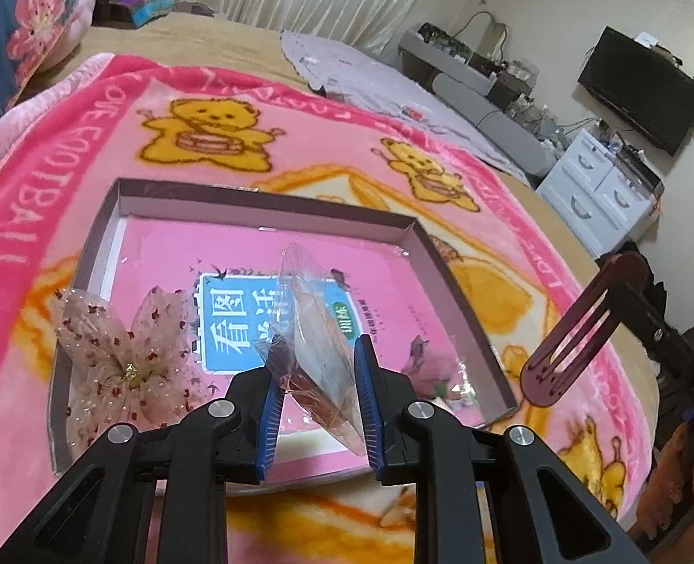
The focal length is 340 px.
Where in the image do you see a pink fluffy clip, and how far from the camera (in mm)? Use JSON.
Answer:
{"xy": [423, 377], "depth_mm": 229}

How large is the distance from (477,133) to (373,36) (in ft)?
6.294

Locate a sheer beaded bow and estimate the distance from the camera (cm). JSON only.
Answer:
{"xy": [125, 355], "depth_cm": 14.3}

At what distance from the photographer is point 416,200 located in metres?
0.480

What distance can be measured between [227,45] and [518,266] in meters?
0.939

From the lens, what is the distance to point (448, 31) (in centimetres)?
233.6

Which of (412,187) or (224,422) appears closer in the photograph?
(224,422)

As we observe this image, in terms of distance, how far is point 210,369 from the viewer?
0.192 m

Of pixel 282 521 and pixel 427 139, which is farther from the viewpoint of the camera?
pixel 427 139

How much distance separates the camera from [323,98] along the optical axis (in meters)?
0.605

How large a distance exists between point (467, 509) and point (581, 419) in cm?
40.0

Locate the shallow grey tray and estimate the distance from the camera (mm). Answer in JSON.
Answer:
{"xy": [266, 203], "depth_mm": 287}

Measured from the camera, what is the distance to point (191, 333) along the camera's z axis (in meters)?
0.202

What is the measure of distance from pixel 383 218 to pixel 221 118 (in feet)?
0.919

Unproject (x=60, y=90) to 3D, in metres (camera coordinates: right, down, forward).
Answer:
(-0.389, -0.262, 0.272)

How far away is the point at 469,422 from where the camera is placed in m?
0.249

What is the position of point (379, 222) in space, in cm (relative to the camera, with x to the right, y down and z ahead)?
(3.5, -6.2, 34.7)

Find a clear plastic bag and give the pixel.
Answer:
(312, 333)

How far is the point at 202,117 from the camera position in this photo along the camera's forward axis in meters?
0.394

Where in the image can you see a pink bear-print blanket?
(21, 203)

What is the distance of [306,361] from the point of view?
94mm

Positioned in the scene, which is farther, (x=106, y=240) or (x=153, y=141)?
(x=153, y=141)
